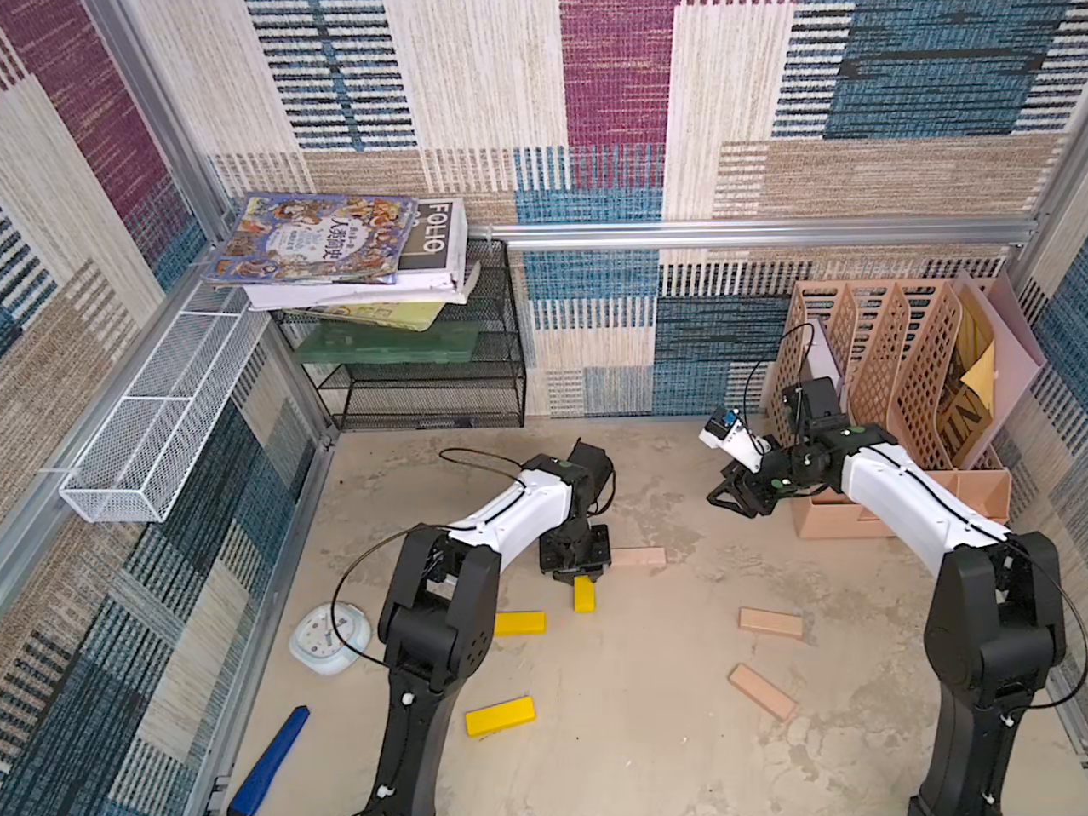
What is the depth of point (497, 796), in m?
0.818
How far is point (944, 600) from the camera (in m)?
0.547
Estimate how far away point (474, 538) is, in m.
0.617
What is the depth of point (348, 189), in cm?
90.6
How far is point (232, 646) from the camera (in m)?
0.967
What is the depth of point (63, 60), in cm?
68.3
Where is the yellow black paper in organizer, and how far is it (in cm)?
(965, 406), 100.8 cm
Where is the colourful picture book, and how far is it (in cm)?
(284, 238), 83.0 cm
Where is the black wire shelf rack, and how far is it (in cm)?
(368, 366), 116.2 cm
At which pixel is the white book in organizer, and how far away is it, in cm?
(821, 355), 101.7 cm
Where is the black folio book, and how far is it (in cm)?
(434, 269), 81.0 cm
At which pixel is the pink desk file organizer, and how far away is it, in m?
(938, 369), 1.078 m
